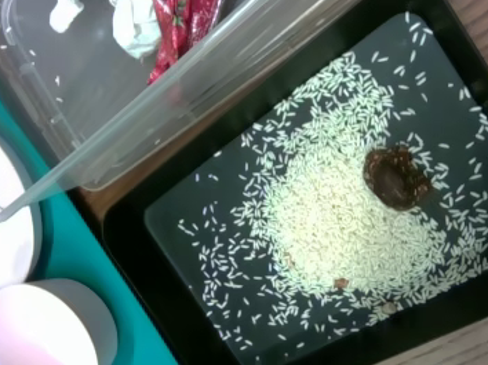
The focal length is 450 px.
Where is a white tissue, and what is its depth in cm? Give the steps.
Location: (135, 30)
Opposite edges: (113, 24), (157, 24)
Size in the image = 157 − 113 = 44 px
True size ≈ 2.9 cm
Depth = focal length × true size / size in the image = 450 × 2.9 / 44 = 29.7 cm
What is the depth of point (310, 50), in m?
0.276
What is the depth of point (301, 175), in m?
0.307
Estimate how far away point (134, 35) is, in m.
0.289
